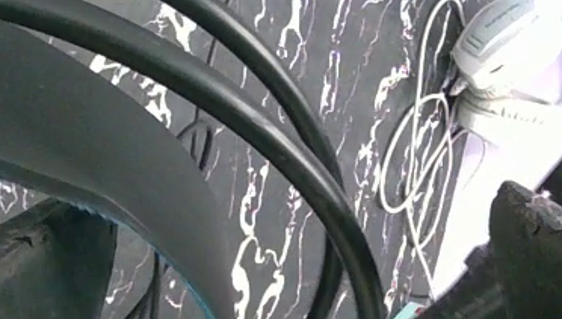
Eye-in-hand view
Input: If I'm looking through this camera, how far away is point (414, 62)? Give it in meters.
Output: Close to 0.578 meters.
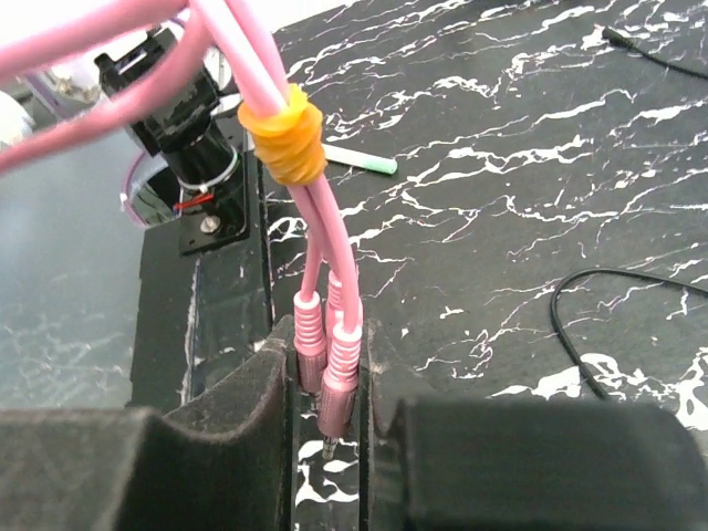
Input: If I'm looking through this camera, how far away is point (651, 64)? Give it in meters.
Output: Close to 0.420 meters.
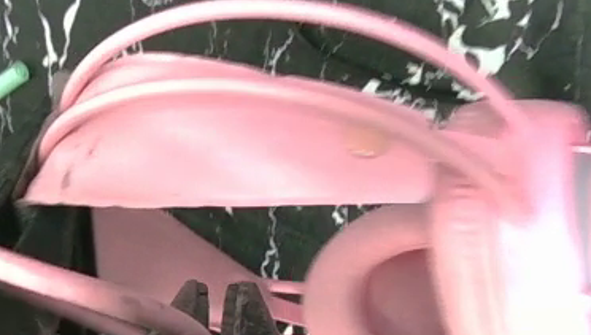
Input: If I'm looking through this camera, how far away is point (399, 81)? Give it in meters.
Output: Close to 0.356 meters.
